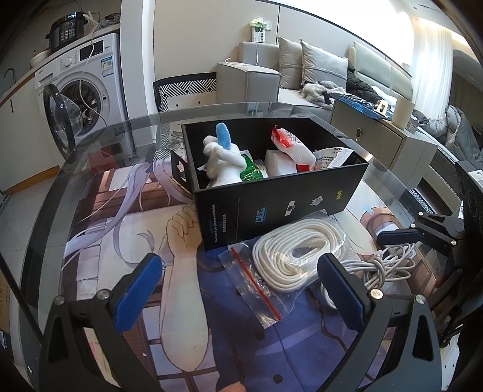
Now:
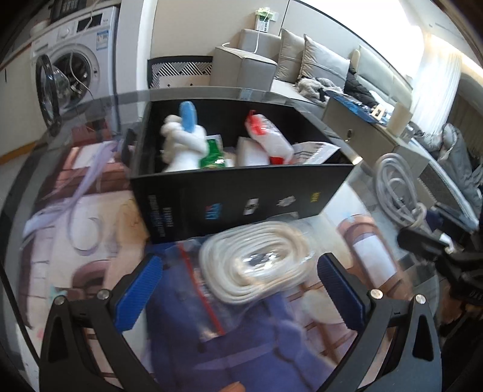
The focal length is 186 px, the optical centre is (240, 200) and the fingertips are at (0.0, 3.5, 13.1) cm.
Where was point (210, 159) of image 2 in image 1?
[248, 172]
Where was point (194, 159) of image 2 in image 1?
[237, 172]
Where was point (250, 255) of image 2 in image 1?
[294, 249]
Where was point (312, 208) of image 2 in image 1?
[337, 205]
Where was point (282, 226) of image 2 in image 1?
[316, 222]
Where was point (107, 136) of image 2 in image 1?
[125, 159]
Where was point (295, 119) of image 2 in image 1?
[312, 128]
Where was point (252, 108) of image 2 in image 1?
[274, 123]
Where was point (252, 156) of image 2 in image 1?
[282, 166]
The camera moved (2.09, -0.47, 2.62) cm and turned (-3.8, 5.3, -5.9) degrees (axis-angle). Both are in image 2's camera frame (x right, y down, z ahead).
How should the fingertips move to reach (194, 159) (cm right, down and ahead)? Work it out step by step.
In image 1: (237, 172)
Lens distortion: too large to triangulate
Estimated depth ≈ 14.4 cm
Right of the camera ≈ -3.7 cm
Down from the camera ≈ -3.3 cm
From the fingertips = (right, down, depth) - fingertips = (-3.7, -3.3, 14.4) - (0.0, 3.5, 13.1) = (-3.7, -6.8, 1.3) cm
Between the fingers? no
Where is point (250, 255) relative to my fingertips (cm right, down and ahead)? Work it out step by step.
In image 1: (294, 249)
Lens distortion: too large to triangulate
Estimated depth ≈ 13.1 cm
Right of the camera = (x - centre x) * depth / focal length = (250 - 240) * 13.1 / 186 = 0.7 cm
Down from the camera = (y - centre y) * depth / focal length = (255 - 200) * 13.1 / 186 = 3.9 cm
From the fingertips = (right, down, depth) - fingertips = (0.7, 3.9, 13.1) - (0.0, 3.5, 13.1) = (0.7, 0.4, 0.0) cm
Between the fingers? yes
